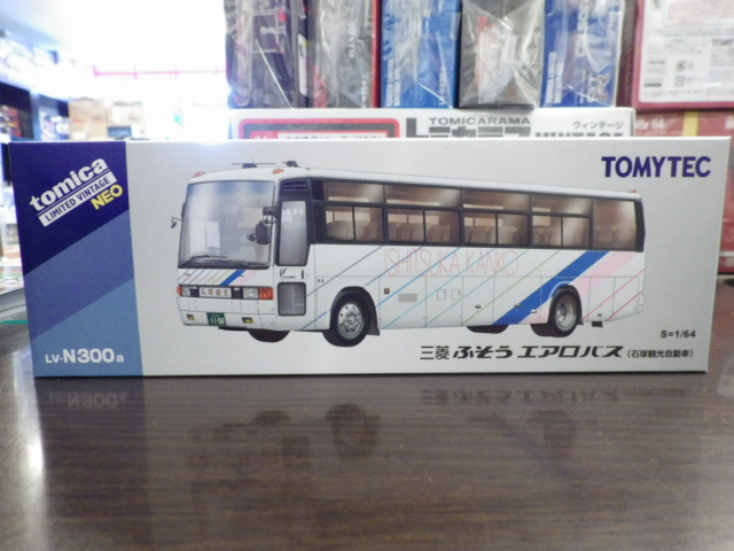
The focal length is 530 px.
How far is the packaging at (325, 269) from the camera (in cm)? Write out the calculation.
Edge pixels: (22, 255), (717, 255)
Actual size: about 24.5 cm
Size in pixels = 717 - 22 = 695 px
Distance = focal length * actual size / size in pixels = 530 * 24.5 / 695 = 18.7 cm
